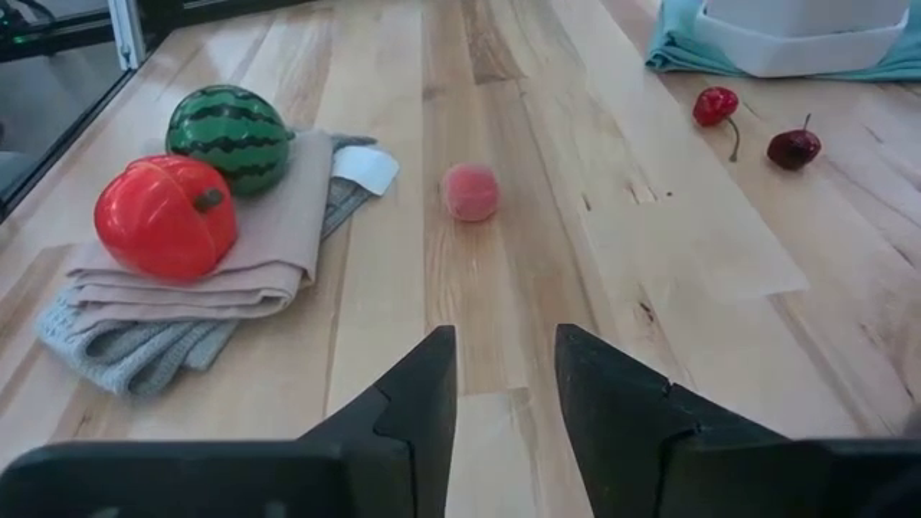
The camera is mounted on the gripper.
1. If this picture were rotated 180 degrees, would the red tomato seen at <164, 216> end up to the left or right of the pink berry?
right
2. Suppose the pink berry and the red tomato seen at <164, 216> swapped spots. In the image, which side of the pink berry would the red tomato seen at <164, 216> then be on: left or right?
right
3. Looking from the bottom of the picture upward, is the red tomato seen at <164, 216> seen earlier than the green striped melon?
yes
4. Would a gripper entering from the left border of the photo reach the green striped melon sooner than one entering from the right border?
yes
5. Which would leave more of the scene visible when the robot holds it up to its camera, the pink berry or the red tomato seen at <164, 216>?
the pink berry
